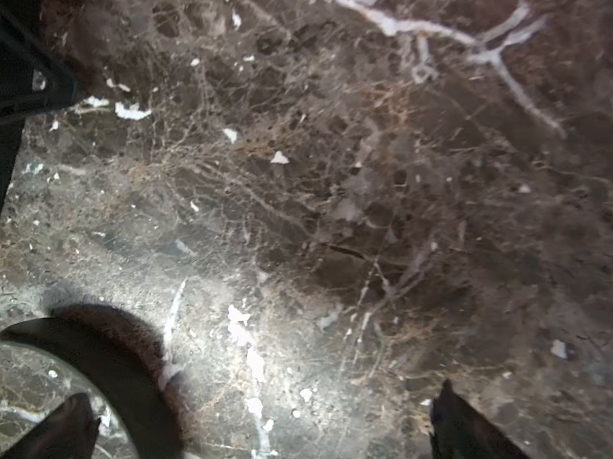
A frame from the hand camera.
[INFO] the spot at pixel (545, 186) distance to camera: 16.7 cm
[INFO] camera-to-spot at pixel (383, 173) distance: 16.9 cm
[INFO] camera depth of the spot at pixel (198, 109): 17.1 cm
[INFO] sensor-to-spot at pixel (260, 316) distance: 17.6 cm
